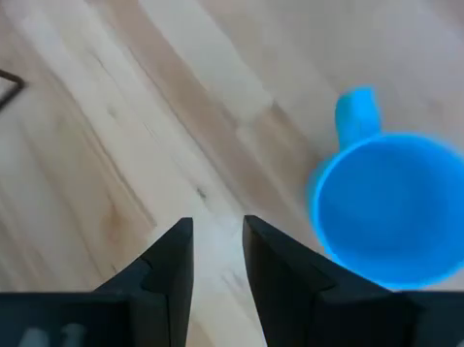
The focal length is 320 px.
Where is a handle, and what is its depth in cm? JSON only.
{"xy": [357, 118], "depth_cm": 18.5}
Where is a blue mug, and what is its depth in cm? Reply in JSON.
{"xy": [399, 196], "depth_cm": 24.3}
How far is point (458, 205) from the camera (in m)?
0.18
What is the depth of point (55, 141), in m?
0.33
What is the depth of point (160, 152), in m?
0.30
